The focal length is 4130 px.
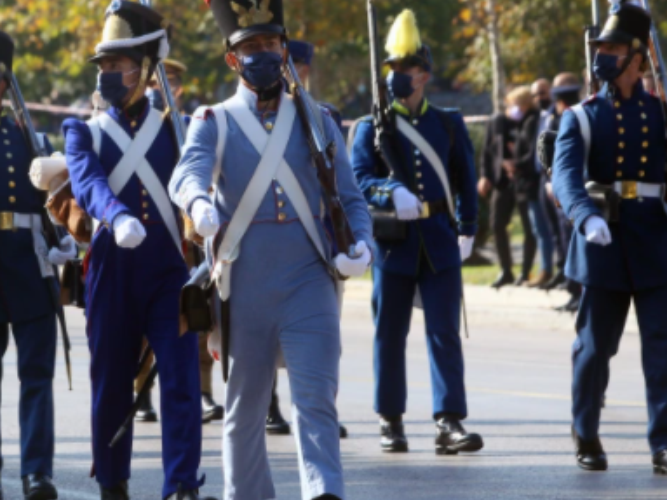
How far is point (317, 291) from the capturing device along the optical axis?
1512 cm

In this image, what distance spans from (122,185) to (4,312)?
1759 millimetres

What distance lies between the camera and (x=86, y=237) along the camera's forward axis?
17.6 metres

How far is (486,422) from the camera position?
23683 mm

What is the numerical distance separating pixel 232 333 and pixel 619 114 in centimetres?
500

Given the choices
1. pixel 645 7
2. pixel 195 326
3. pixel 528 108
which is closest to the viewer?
pixel 195 326

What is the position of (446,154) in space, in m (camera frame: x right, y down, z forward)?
(0.60, -0.51, 22.09)

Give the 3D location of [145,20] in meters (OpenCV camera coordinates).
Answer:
(-0.78, -0.96, 17.21)

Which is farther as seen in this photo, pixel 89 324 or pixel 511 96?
pixel 511 96

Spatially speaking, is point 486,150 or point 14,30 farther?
point 14,30

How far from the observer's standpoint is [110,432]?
17.1 metres

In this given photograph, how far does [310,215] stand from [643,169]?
4.87m

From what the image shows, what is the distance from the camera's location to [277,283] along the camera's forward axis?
15.1 metres

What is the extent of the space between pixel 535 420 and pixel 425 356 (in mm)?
8238

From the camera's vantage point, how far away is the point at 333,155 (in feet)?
50.5

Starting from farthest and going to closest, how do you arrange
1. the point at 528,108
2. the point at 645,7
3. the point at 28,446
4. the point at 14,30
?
the point at 14,30, the point at 528,108, the point at 645,7, the point at 28,446

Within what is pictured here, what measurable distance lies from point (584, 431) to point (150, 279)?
3486 millimetres

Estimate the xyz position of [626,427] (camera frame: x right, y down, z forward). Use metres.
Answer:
(1.62, 0.99, 23.01)

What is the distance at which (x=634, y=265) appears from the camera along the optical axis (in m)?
19.6

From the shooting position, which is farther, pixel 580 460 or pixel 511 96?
pixel 511 96

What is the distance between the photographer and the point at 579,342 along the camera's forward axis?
66.2ft

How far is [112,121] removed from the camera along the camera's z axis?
17.1 meters

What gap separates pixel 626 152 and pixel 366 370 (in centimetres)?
1015
